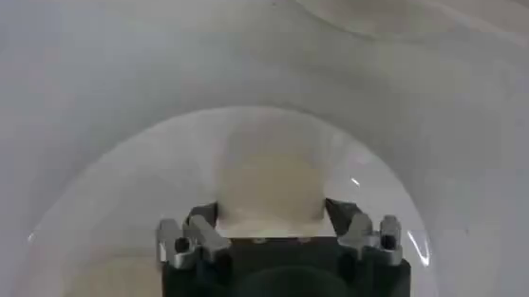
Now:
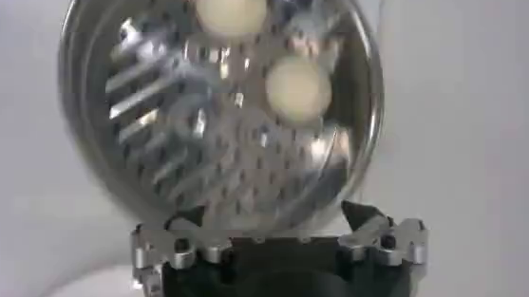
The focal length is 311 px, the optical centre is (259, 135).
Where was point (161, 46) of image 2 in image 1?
out of view
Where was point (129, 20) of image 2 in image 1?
out of view
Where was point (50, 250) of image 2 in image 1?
[127, 78]
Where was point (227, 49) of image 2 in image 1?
out of view
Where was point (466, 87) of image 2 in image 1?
out of view
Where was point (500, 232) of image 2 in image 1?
out of view
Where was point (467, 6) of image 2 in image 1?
out of view
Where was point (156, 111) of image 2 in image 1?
out of view
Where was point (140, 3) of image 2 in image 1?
out of view
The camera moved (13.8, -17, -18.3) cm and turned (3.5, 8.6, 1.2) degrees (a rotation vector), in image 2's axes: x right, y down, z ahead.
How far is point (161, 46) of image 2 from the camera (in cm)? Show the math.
In image 1: out of view, so can't triangulate
Depth ≈ 31.4 cm
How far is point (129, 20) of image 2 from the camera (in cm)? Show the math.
In image 1: out of view, so can't triangulate
Depth ≈ 30.4 cm
